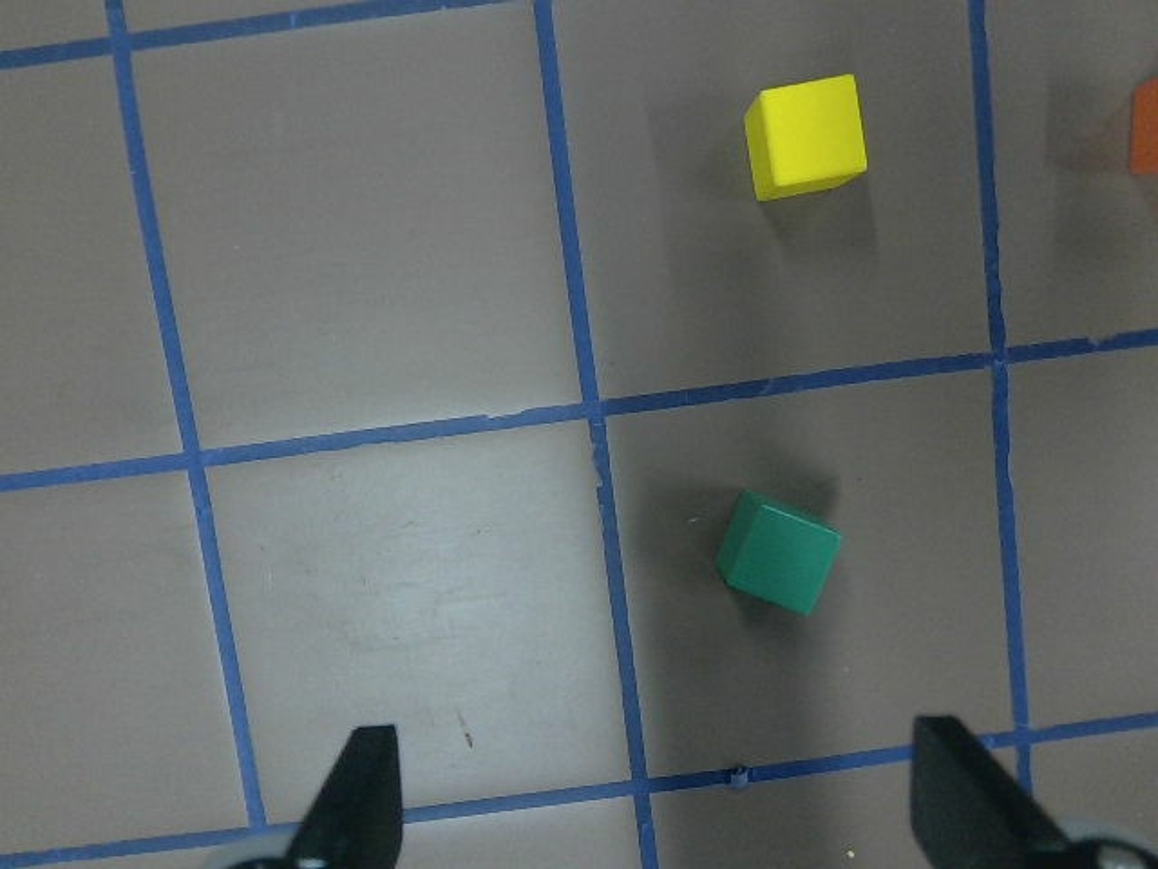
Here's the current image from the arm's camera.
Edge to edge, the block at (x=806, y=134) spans six centimetres.
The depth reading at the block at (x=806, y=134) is forty-three centimetres.
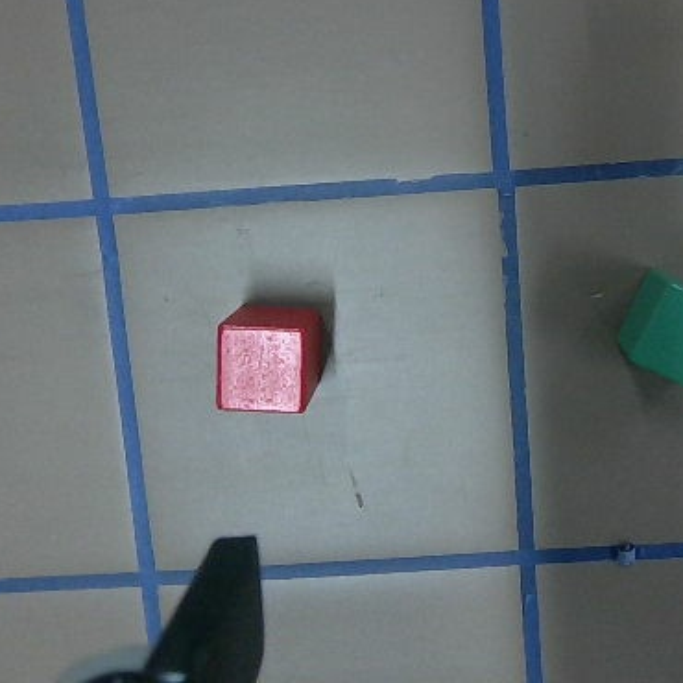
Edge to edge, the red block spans six centimetres.
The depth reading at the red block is forty-seven centimetres.
